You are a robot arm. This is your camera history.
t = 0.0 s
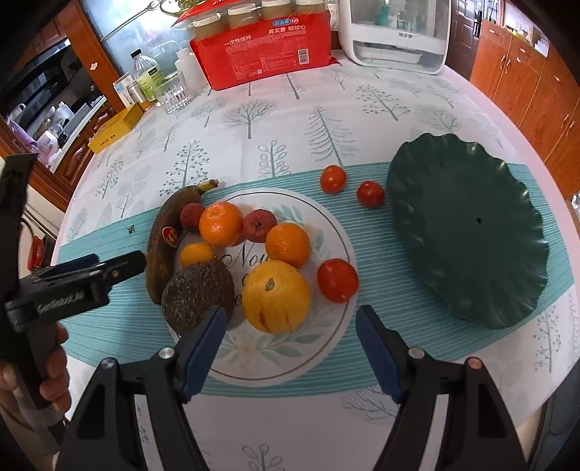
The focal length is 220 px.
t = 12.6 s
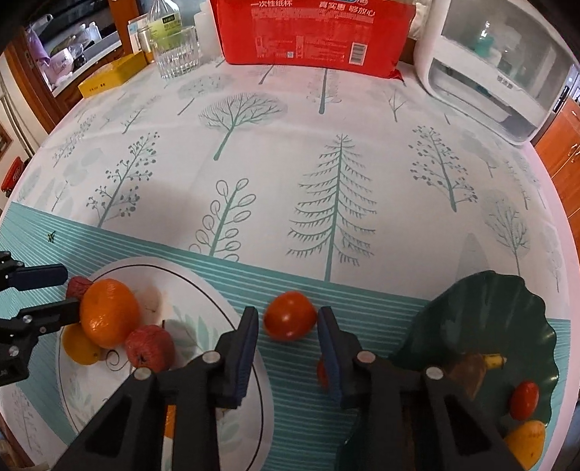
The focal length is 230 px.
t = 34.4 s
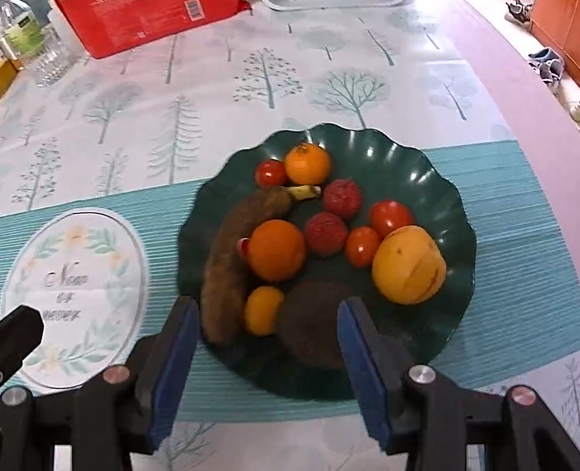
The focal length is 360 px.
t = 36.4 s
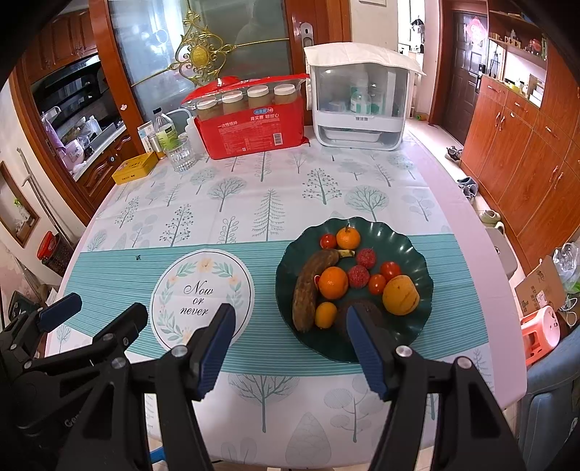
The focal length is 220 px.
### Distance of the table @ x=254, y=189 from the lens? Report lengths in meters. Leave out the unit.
0.494

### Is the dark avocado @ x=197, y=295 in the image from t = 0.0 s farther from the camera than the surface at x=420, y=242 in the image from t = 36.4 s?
no

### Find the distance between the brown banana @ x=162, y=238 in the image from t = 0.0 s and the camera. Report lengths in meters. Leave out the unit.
0.207

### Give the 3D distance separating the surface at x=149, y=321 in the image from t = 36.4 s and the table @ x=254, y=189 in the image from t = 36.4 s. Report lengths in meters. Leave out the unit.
0.362

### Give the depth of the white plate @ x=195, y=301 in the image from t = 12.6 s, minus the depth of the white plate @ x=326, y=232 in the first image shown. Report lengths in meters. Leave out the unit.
-0.073

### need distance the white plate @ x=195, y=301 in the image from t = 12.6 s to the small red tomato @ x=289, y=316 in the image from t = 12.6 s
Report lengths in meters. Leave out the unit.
0.069

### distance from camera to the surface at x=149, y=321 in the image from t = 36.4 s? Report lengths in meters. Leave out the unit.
0.321

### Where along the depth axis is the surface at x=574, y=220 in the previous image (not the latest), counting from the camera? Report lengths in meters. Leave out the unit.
0.278

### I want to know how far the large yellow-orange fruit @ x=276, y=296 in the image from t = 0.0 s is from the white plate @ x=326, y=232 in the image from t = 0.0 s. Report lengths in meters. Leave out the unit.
0.093

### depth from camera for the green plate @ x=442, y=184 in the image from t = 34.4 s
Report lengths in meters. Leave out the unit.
0.287

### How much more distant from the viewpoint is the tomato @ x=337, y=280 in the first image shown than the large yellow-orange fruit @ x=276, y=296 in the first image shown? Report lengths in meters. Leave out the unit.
0.022

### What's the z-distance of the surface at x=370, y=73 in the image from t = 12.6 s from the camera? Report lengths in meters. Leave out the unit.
0.288

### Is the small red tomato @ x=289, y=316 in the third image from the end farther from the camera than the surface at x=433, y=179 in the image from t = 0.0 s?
no

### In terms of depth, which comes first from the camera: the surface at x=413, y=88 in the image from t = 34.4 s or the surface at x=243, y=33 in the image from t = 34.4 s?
surface at x=413, y=88 in the image from t = 34.4 s

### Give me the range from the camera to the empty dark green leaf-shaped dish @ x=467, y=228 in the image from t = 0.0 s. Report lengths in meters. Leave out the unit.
0.179

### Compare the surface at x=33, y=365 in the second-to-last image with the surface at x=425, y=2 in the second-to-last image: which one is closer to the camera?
surface at x=33, y=365 in the second-to-last image

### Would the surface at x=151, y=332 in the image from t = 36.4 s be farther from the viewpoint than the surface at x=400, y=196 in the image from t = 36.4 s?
no

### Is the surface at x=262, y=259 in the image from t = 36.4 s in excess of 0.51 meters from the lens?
no

